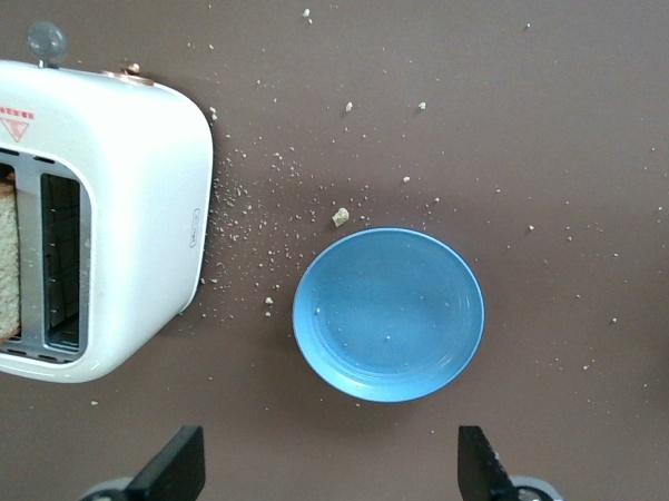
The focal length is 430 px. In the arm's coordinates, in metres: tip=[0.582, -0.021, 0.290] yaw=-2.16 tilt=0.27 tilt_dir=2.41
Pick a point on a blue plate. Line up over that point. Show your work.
Blue plate: at (390, 311)
Where the gripper would land: (359, 238)
Offset right in the image: about 0.031 m
Offset up in the image: about -0.085 m
Image right, in the arm's axes = (cos(yaw), sin(yaw)) = (cos(-2.16), sin(-2.16)) = (-0.556, -0.831)
Image up, in the arm's axes = (-sin(yaw), cos(yaw)) = (0.831, -0.556)
Move = offset right * image right + offset up * image up = 0.031 * (-0.556, -0.831) + (-0.085) * (0.831, -0.556) = (-0.088, 0.021) m
Goal = tip + move = (0.582, -0.021) + (-0.088, 0.021) = (0.494, 0.000) m
Length of the move = sqrt((-0.088)^2 + 0.021^2) = 0.090 m
Lined up before moving (within 0.02 m)? 0.090 >= 0.02, so no
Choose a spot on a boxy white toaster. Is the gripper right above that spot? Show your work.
Boxy white toaster: at (107, 153)
Where the gripper would land: (359, 238)
Offset right in the image: about -0.149 m
Offset up in the image: about 0.095 m
Image right, in the arm's axes = (cos(yaw), sin(yaw)) = (cos(-2.16), sin(-2.16)) = (-0.556, -0.831)
Image up, in the arm's axes = (-sin(yaw), cos(yaw)) = (0.831, -0.556)
Move = offset right * image right + offset up * image up = -0.149 * (-0.556, -0.831) + 0.095 * (0.831, -0.556) = (0.162, 0.071) m
Goal = tip + move = (0.582, -0.021) + (0.162, 0.071) = (0.744, 0.050) m
Length of the move = sqrt(0.162^2 + 0.071^2) = 0.177 m
Lined up (within 0.02 m)? 0.177 >= 0.02, so no
